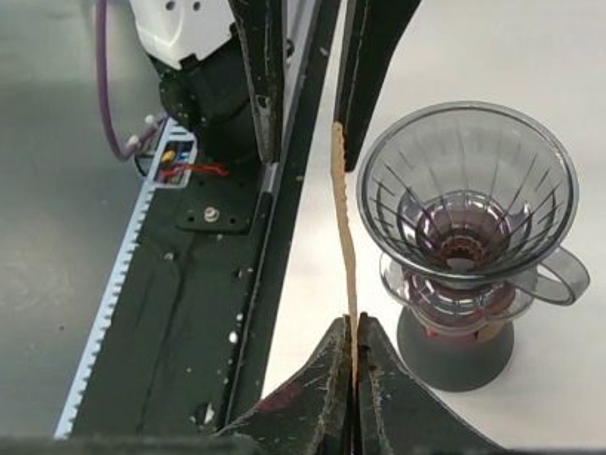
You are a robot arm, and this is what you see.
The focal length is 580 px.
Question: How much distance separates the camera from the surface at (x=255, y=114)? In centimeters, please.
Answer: 14.5

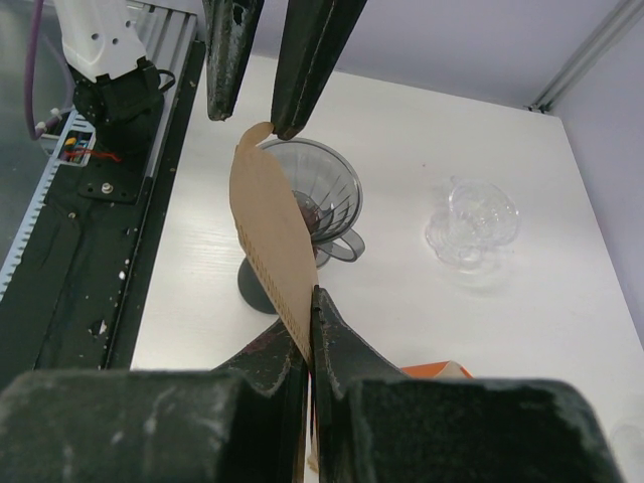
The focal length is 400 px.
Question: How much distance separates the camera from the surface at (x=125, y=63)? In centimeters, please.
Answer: 41.2

